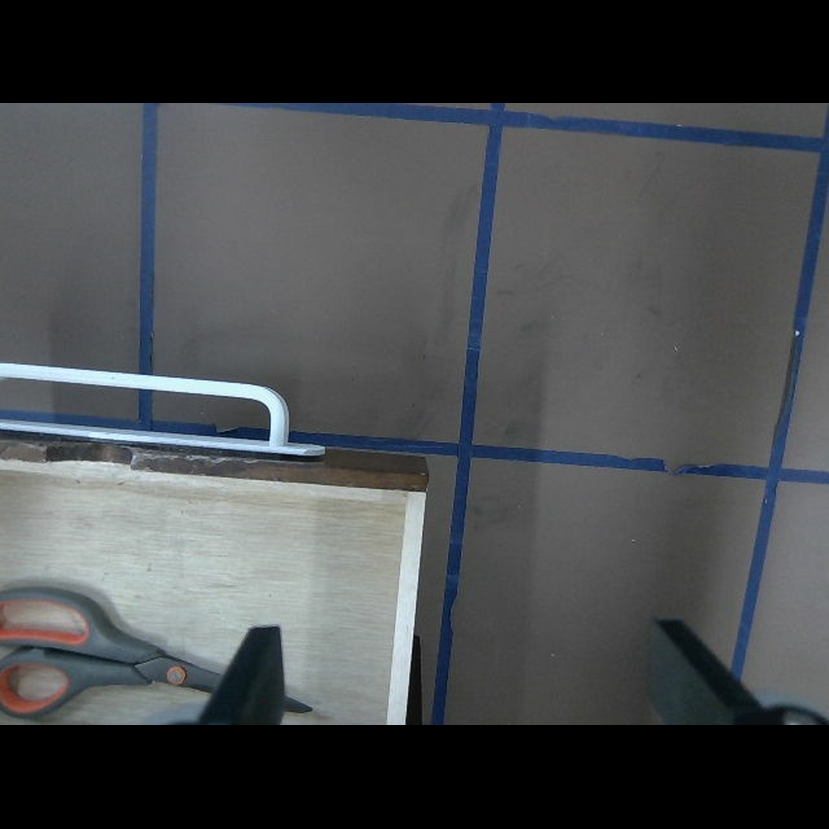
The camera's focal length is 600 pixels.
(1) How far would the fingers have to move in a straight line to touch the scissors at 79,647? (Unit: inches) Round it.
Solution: 11 inches
